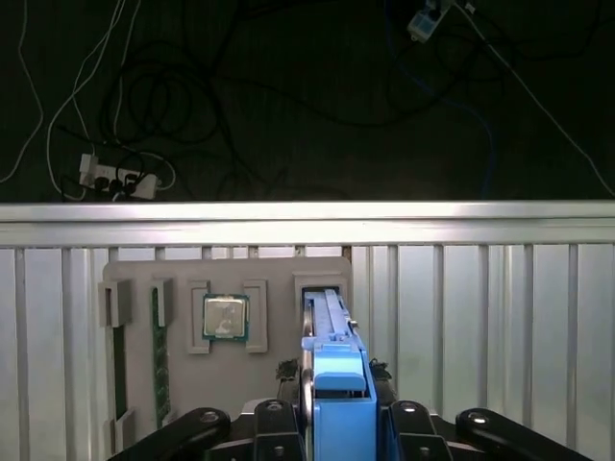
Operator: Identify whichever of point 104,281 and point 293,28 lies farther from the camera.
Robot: Point 293,28
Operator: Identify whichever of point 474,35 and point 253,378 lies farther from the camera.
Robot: Point 474,35
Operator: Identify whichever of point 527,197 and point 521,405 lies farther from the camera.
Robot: Point 527,197
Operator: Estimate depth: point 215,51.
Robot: About 112.0 cm
